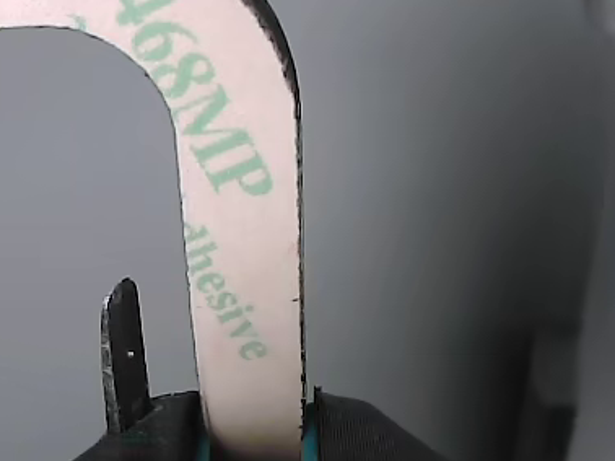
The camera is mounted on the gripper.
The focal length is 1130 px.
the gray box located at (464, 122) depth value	180 mm
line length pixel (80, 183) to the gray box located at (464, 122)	71 mm
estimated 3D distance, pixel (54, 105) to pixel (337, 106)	51 mm
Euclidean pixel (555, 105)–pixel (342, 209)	41 mm
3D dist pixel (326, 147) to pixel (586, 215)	45 mm
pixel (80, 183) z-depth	202 mm
